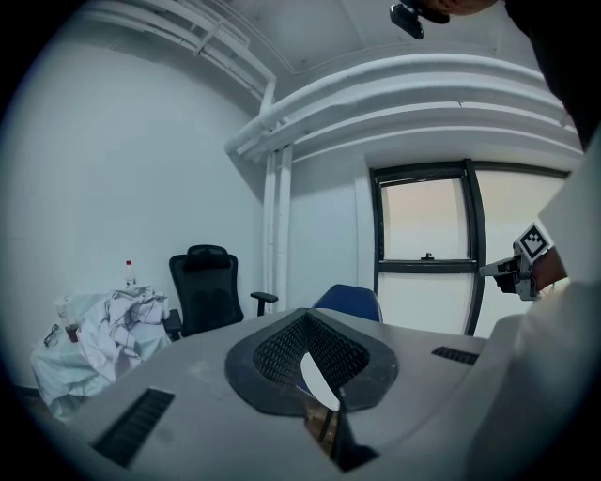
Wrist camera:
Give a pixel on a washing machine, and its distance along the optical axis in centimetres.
This photo doesn't show any washing machine.
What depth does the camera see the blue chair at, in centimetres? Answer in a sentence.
The camera is 78.5 centimetres from the blue chair.
